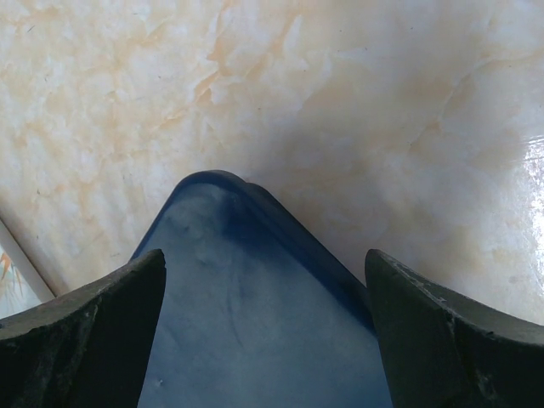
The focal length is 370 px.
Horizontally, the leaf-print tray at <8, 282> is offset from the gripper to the left.
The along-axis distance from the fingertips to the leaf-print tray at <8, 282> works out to 4.1 inches.
